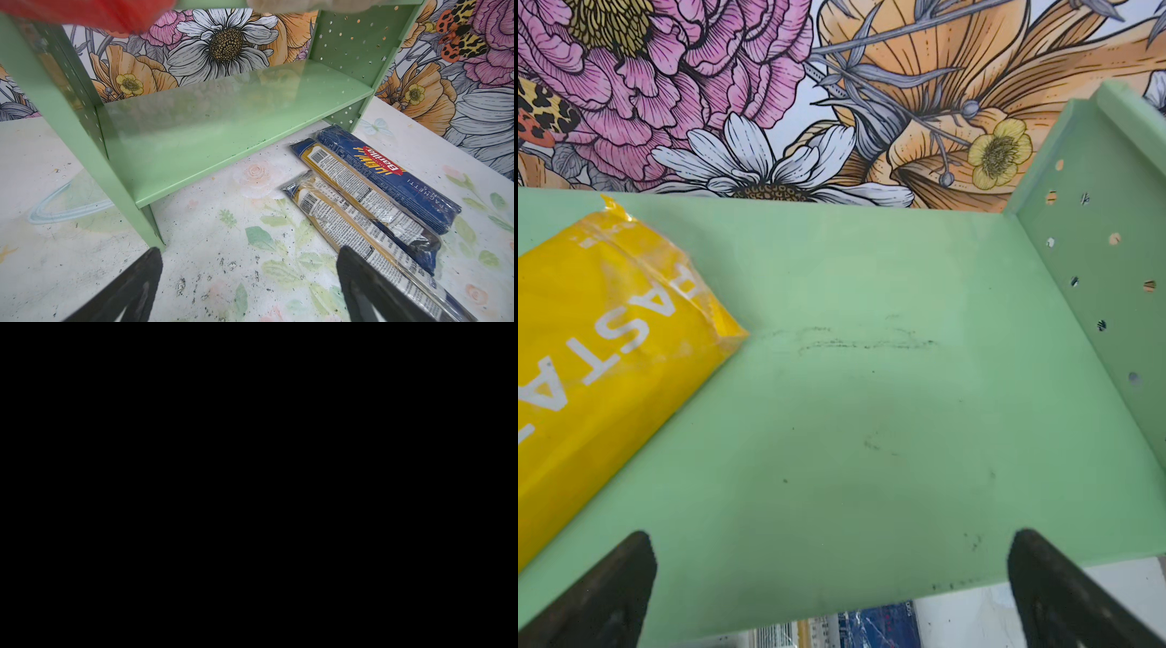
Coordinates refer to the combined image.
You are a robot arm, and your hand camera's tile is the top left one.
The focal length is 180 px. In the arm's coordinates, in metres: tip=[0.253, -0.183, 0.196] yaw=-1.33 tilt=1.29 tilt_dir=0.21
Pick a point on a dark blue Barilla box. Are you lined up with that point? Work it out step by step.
Dark blue Barilla box: at (389, 179)
Spot straight below the gripper: (236, 320)
Offset right in the picture ~ 0.286 m
Offset up in the picture ~ 0.188 m
Picture right, in the arm's axes = (cos(yaw), sin(yaw)) = (cos(-1.33), sin(-1.33)) = (0.238, -0.971)
Picture up, in the arm's axes = (-sin(yaw), cos(yaw)) = (0.971, 0.238)
Move = offset right * picture right + offset up * picture up = 0.286 * (0.238, -0.971) + 0.188 * (0.971, 0.238) = (0.251, -0.233) m
Goal = tip + move = (0.253, -0.183) + (0.251, -0.233) = (0.504, -0.416) m
Distance to move = sqrt(0.251**2 + (-0.233)**2) = 0.342 m
Lined up (within 0.02 m)? 0.342 >= 0.02, so no
